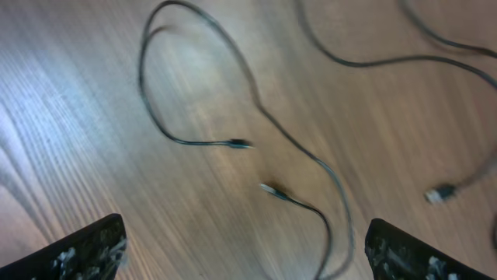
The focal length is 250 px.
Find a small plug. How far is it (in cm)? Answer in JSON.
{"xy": [440, 193], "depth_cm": 29.4}
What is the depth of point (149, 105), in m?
0.264
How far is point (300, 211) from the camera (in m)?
0.291
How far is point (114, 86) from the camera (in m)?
0.259
